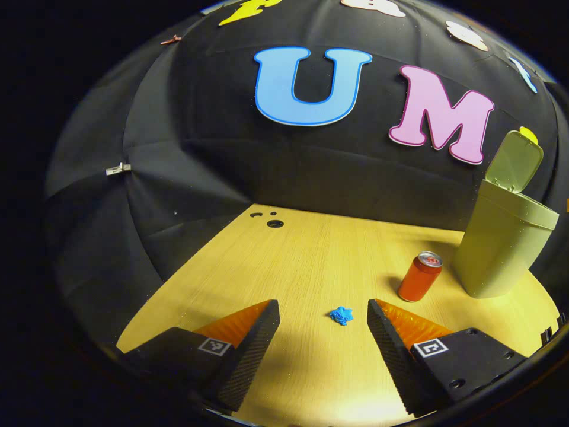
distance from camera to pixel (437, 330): 6.3 centimeters
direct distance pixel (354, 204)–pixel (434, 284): 38.8 centimeters
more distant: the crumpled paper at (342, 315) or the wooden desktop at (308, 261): the wooden desktop
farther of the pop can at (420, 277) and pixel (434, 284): pixel (434, 284)
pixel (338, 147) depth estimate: 51.0 centimeters
